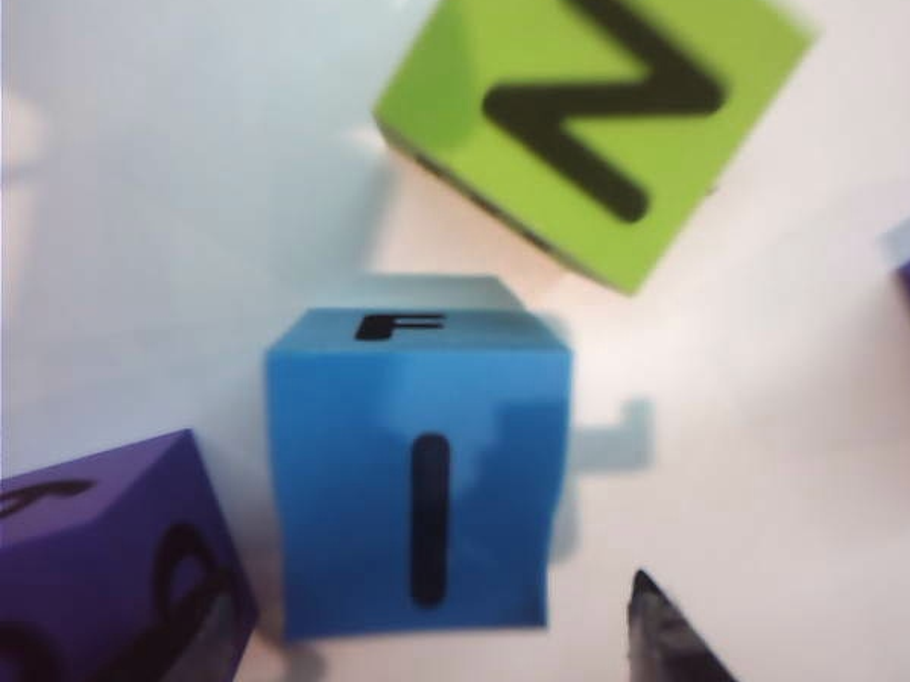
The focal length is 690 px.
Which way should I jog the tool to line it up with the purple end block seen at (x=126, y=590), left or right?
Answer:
left
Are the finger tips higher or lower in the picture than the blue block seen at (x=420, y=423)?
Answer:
lower
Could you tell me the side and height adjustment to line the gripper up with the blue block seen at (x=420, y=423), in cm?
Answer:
left 0.4 and up 1.0
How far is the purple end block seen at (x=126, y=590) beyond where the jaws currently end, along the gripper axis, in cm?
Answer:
1.5
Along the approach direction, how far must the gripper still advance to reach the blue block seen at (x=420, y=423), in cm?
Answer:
2.6
